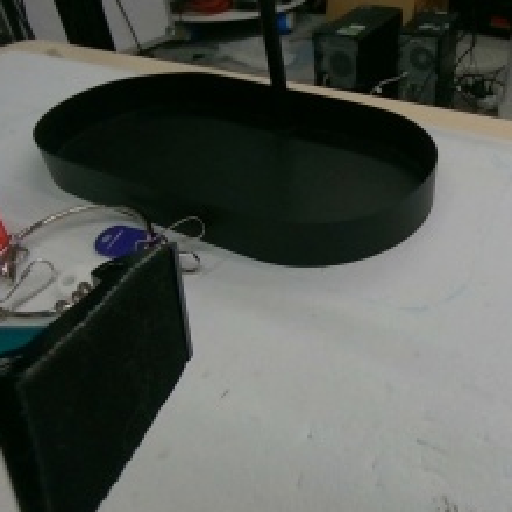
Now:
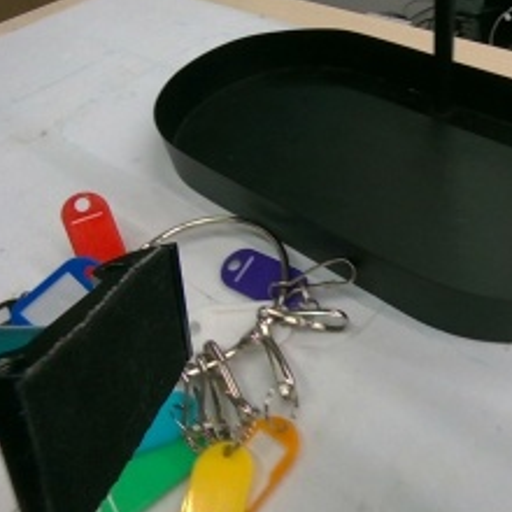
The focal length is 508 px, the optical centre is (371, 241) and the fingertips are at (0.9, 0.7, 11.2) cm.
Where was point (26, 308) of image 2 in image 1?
out of view
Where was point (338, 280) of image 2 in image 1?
[192, 237]
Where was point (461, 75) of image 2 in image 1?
[296, 100]
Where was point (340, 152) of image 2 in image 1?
[201, 160]
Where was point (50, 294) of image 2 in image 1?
out of view
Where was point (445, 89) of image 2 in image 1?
[284, 111]
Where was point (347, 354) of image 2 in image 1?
[199, 285]
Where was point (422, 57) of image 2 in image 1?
[262, 87]
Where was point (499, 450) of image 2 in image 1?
[312, 328]
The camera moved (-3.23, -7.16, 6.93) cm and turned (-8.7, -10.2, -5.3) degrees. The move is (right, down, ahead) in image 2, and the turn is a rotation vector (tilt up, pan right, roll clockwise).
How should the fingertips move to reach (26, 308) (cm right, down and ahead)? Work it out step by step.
In image 1: out of view, so can't triangulate
Depth by eye ≈ 21.7 cm
Right of the camera ≈ -14.9 cm
Down from the camera ≈ 2.9 cm
From the fingertips = (right, down, depth) - fingertips = (-14.9, 2.9, 21.7) - (0.9, 0.7, 11.2) = (-15.8, 2.2, 10.5) cm
Between the fingers? no
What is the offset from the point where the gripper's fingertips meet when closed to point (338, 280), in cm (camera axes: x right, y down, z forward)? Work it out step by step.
In image 1: (192, 237)
Lens distortion: small
Corrected for the turn = (192, 237) rotated by (8.7, 10.2, 5.3) degrees = (291, 149)
Shift in y = 149 - 280 = -131 px
Pixels from centre = 149 - 241 = -92 px
Depth = (focal length · move down - pixels from centre · move ahead) / shift = (508 · (-7.16) - (-92) · 6.93) / (-131) = (-3637.28 - (-637.56)) / (-131) = -2999.72 / (-131) = 22.9 cm
Right of the camera = (x - centre x) · depth / focal length = (338 - 371) · 22.9 / 508 = -1.5 cm
Down from the camera = (y - centre y) · depth / focal length = (280 - 241) · 22.9 / 508 = 1.8 cm
From the fingertips = (right, down, depth) - fingertips = (-1.5, 1.8, 22.9) - (0.9, 0.7, 11.2) = (-2.4, 1.1, 11.7) cm
Between the fingers? no
